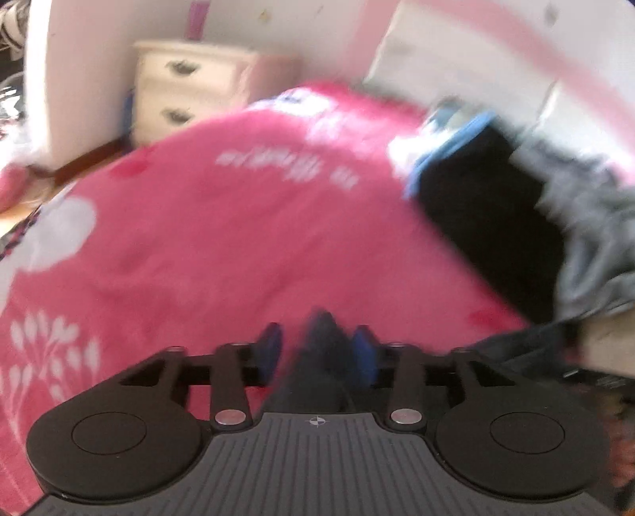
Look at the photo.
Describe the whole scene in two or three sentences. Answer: A bed covered with a pink blanket with white patterns fills most of the view, with a pile of black, grey, blue and white fabric on its right side. A cream nightstand with drawers stands beyond the bed, near a white wall with a pink stripe. A dark two-fingered gripper is visible along the bottom edge, with some dark fabric around its fingertips.
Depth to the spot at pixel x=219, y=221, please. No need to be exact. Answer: Roughly 25 cm
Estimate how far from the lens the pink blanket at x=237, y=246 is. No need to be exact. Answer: Roughly 24 cm
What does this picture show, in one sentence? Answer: It shows a gripper in front of a bed with a pink patterned blanket and a heap of clothes or fabric, with a cream nightstand in the background.
